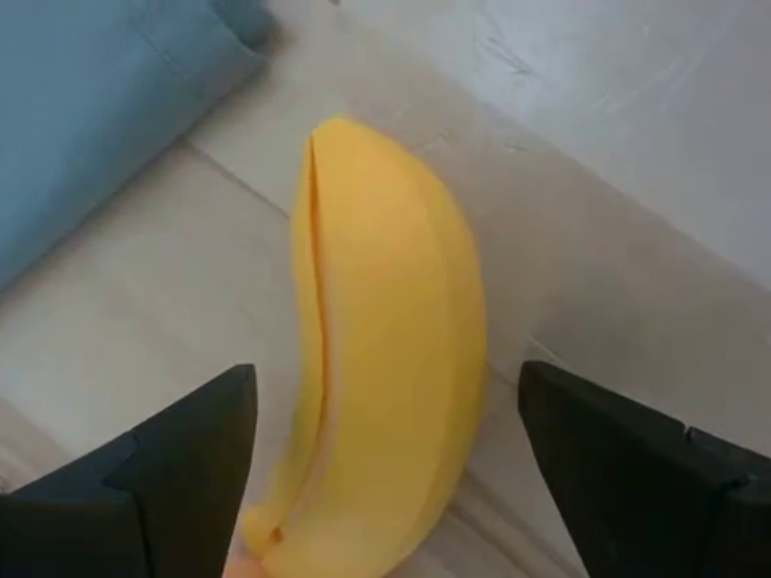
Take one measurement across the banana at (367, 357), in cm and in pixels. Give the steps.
True span ≈ 3.2 cm
Opposite edges: (302, 347), (483, 377)
Span in the image = √((483 - 302)² + (377 - 347)²) = 183 px
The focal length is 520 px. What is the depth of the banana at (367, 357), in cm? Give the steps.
Distance from the camera = focal length · true span / span in the image = 520 · 3.2 / 183 = 9.1 cm
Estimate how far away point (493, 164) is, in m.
0.107
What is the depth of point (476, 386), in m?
0.091
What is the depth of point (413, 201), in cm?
8.5
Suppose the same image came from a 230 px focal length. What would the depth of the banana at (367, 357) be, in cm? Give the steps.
Distance from the camera = focal length · true span / span in the image = 230 · 3.2 / 183 = 4.0 cm
